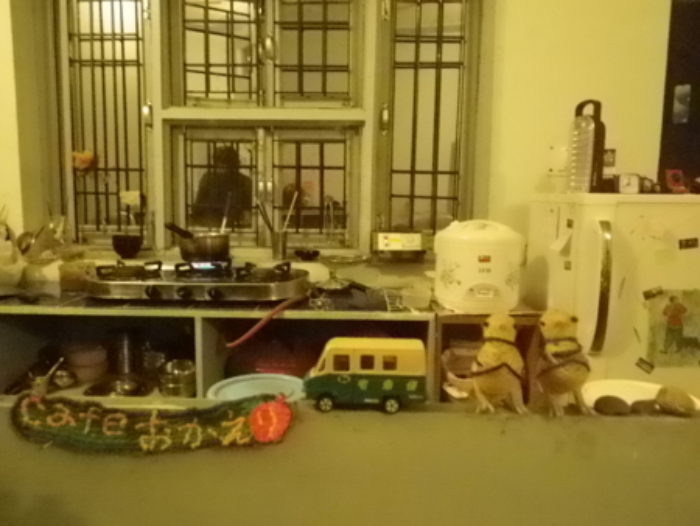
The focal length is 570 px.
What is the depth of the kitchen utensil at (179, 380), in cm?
171.2
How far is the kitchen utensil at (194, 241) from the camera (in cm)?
174.0
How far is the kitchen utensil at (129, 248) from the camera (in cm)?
201.5
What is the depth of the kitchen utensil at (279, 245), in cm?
197.8
